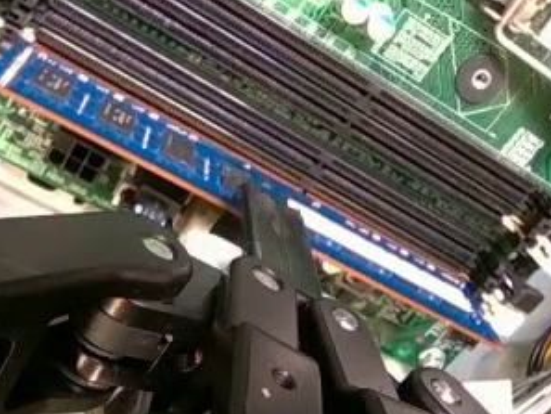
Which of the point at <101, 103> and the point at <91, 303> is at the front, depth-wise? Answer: The point at <91, 303>.
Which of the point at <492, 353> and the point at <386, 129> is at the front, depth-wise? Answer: The point at <386, 129>.
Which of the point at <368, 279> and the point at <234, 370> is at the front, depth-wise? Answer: The point at <234, 370>.
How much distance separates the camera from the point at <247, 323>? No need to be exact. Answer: Around 10 cm.
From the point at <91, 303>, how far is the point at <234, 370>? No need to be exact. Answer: Around 2 cm.
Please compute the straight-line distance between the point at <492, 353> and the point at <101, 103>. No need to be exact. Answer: Around 15 cm.
